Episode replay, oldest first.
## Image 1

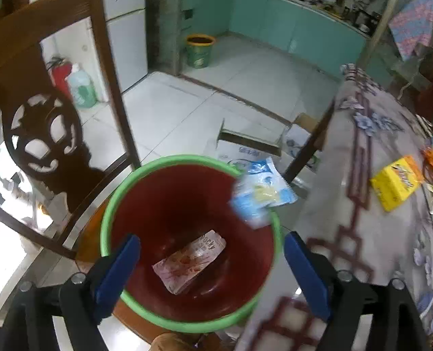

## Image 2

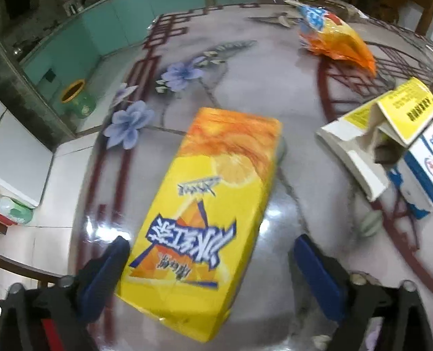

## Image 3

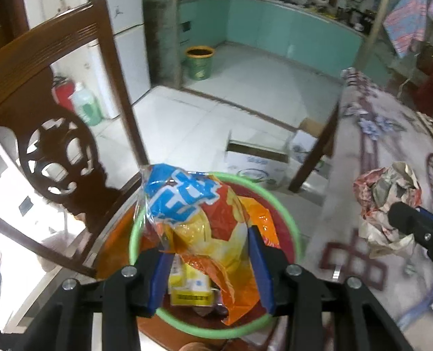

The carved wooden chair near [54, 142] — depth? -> roughly 28.7 centimeters
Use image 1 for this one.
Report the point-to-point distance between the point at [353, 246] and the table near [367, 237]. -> roughly 3.0 centimeters
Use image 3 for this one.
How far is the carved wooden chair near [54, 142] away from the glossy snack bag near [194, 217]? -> roughly 34.3 centimeters
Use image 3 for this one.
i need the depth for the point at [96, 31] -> roughly 26.2 centimeters
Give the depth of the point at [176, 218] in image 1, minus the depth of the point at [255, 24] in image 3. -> -163.4 centimeters
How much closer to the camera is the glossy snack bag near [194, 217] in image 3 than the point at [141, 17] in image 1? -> 97.2 centimeters
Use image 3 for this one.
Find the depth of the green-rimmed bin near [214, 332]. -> roughly 19.4 centimeters
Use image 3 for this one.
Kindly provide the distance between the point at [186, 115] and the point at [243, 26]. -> roughly 169.1 centimeters
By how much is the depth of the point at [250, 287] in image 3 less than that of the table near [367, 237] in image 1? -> 8.0 centimeters
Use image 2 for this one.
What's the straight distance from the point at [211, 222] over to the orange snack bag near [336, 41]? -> roughly 23.5 centimeters
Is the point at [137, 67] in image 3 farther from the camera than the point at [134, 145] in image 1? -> yes
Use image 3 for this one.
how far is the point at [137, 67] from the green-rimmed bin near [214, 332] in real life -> roughly 162.3 centimeters
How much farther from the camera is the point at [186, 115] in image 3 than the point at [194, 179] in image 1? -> 110.4 centimeters
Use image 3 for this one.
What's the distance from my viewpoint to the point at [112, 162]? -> roughly 117.1 centimeters
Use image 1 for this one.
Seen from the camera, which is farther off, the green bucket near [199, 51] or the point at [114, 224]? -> the green bucket near [199, 51]
